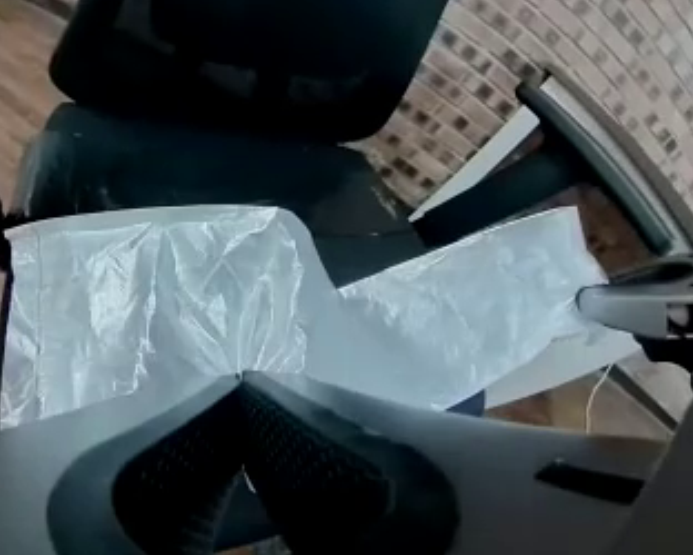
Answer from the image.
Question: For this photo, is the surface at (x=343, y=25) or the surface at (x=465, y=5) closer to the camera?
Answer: The surface at (x=343, y=25) is nearer the lens.

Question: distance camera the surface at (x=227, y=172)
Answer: About 13.9 inches.

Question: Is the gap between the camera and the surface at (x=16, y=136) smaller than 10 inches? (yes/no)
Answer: no

